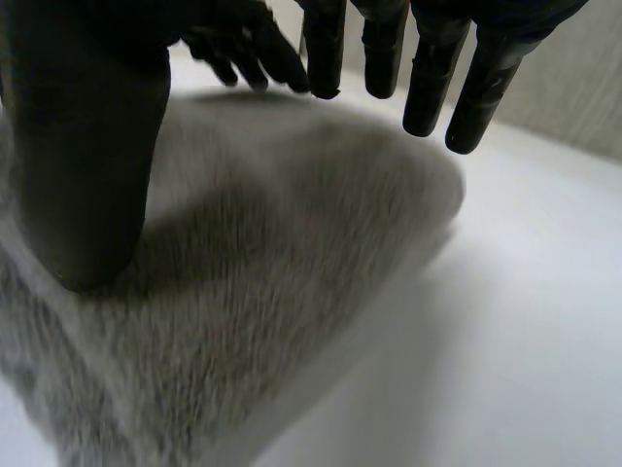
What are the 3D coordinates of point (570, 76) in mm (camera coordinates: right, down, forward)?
(360, -210, 518)

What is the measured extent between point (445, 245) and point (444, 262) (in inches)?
0.86

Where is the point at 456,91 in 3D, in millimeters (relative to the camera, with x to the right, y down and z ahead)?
(247, -230, 633)

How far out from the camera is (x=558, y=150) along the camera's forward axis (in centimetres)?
52.2

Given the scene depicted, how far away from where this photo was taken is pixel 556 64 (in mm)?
526

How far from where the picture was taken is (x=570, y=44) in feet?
1.669

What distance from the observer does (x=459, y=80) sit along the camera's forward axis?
2.053 feet

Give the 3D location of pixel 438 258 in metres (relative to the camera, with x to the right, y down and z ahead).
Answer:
(0.112, 0.024, 0.326)

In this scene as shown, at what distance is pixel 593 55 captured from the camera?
1.624 ft

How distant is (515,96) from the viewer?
1.879 ft

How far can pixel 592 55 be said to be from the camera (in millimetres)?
496

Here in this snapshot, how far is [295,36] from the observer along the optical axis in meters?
0.819

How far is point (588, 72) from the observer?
50.3 cm
